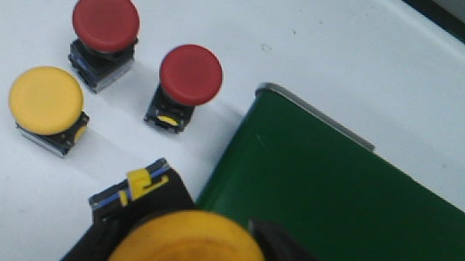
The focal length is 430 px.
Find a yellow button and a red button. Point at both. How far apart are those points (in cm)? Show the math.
Yellow button: at (45, 95), depth: about 23.6 cm
Red button: at (105, 15), depth: about 25.3 cm
Gap in the image plane: about 5.7 cm
Depth gap = 25.3 - 23.6 = 1.7 cm
Distance = sqrt(gap in the image plane^2 + depth gap^2) = sqrt(5.7^2 + 1.7^2) = 5.9 cm
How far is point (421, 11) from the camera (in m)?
0.400
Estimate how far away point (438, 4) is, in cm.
39.0
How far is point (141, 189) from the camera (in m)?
0.129
